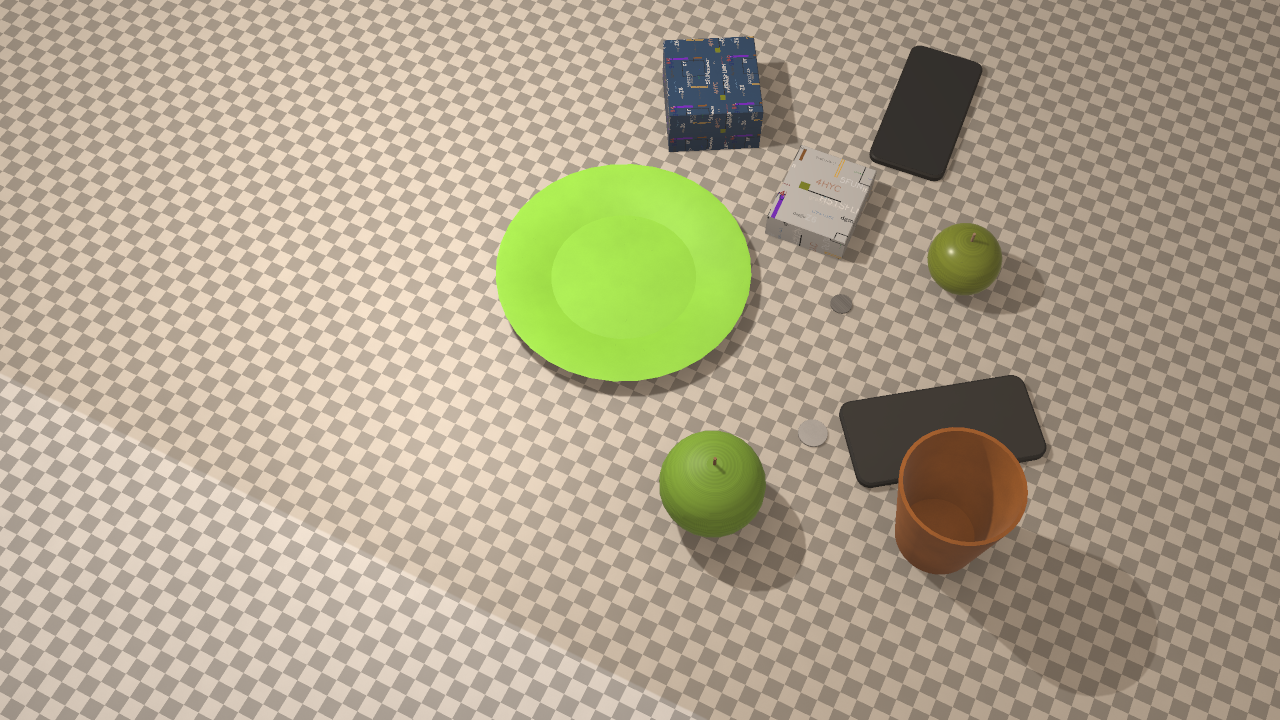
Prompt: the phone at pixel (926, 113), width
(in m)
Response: around 0.069 m

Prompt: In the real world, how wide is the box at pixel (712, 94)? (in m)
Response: around 0.085 m

